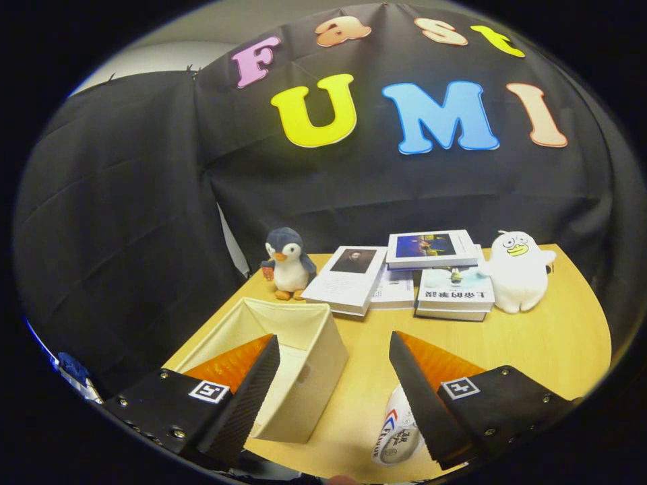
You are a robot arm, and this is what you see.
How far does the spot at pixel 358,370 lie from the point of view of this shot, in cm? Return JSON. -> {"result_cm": 36.3}
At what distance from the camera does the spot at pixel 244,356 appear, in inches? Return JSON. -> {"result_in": 4.2}
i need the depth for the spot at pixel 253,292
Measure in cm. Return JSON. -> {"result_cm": 73.7}
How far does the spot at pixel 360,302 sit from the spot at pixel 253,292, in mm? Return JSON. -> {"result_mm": 427}
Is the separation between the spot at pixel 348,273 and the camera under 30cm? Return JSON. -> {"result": false}
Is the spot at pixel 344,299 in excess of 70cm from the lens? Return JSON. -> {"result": false}
